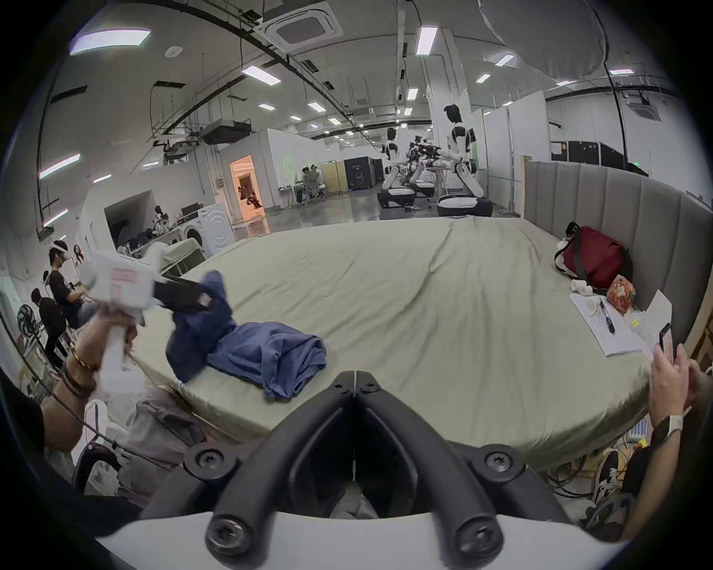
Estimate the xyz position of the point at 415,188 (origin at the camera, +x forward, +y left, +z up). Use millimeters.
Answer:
(4295, -1326, 2176)

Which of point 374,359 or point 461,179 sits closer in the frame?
point 374,359

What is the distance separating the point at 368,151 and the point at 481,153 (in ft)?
16.491

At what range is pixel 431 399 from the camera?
25.6 centimetres

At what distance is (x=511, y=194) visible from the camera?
2.510 m

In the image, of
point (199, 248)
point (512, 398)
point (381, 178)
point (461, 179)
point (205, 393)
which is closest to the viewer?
point (512, 398)

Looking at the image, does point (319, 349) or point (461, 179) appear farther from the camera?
point (461, 179)

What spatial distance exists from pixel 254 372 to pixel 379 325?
247 mm

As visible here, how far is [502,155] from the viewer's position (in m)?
2.468

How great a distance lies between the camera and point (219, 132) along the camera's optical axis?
14.737ft

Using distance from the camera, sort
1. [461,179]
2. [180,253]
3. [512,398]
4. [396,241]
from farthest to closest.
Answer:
[461,179] > [180,253] > [396,241] > [512,398]

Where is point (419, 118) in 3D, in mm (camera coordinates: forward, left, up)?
(6105, -2365, 6344)

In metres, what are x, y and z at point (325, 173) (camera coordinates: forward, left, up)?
(7.343, 1.216, 4.328)

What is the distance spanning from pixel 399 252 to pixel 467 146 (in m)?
2.161

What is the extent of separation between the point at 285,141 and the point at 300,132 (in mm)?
1028

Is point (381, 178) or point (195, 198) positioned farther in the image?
point (381, 178)

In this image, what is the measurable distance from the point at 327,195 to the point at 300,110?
3733 millimetres

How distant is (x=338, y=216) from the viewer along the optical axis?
4082 mm

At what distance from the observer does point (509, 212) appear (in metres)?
2.633

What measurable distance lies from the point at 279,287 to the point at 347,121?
28.689 feet

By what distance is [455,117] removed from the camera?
179.9 centimetres

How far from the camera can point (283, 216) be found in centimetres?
551.6

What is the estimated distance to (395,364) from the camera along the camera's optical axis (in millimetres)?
321
